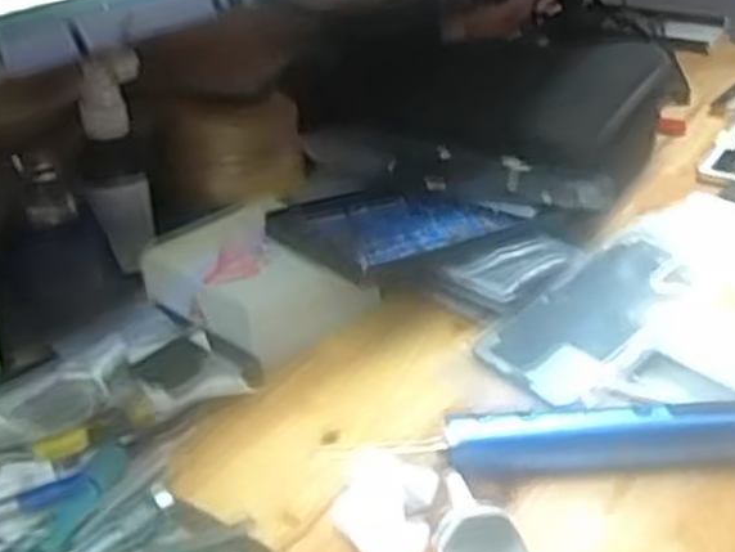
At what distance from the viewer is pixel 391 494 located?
480 millimetres

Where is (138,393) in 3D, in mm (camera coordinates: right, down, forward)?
(-121, 62, 566)

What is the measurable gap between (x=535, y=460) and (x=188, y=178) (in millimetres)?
298

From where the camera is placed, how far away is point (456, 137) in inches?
28.37

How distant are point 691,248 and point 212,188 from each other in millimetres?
319

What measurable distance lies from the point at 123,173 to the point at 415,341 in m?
0.205

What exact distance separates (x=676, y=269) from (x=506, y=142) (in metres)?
0.163

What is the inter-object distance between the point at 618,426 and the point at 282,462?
16.9cm

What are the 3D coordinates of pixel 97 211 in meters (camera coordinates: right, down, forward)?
(-0.159, -0.040, 0.619)

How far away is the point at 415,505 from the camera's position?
476mm

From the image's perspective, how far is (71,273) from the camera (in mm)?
605

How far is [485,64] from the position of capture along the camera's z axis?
0.807m

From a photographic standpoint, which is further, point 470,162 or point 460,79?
point 460,79

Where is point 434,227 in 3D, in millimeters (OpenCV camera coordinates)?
(43, -31, 624)

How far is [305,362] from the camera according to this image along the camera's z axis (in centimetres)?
58.7

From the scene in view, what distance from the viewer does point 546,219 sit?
0.634 metres

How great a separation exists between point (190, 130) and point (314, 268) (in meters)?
0.140

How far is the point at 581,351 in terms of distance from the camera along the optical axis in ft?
1.847

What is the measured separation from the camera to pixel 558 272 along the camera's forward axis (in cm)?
61.1
